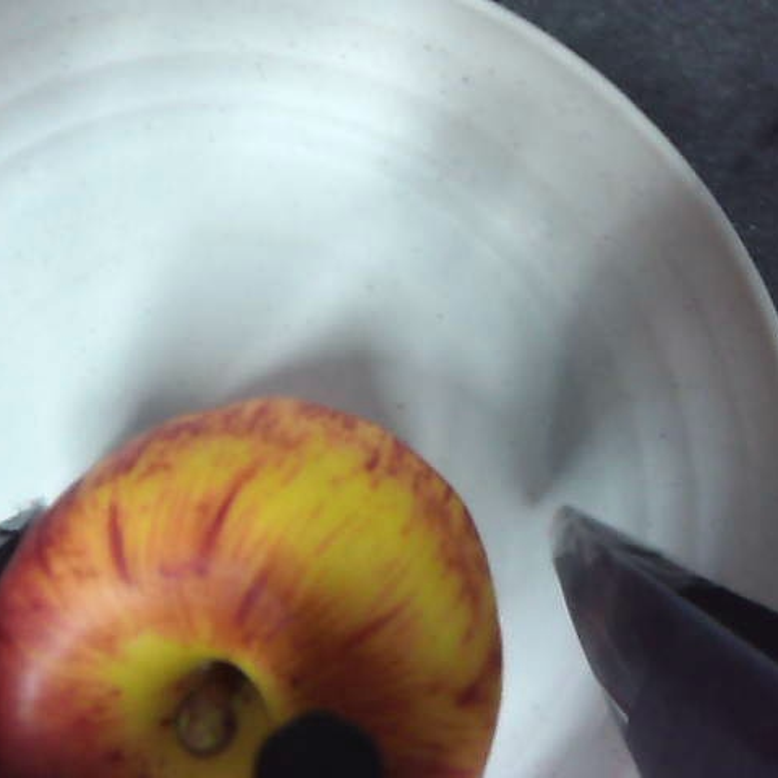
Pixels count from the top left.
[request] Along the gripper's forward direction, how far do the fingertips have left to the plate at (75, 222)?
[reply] 2.3 cm
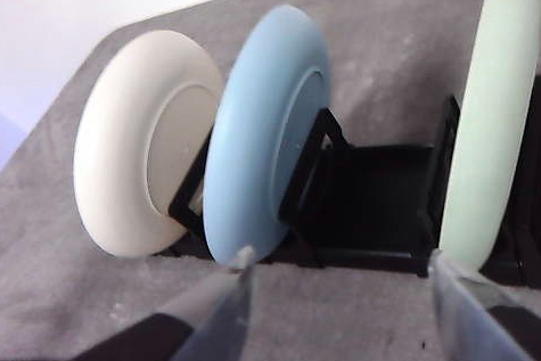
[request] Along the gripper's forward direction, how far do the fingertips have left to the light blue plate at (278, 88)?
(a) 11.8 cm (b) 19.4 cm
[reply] b
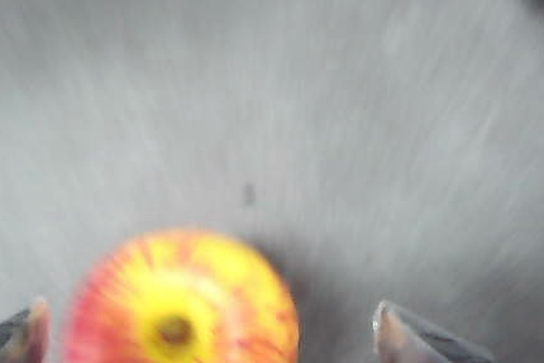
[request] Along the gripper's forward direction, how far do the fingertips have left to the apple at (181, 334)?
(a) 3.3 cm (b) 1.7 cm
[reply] b
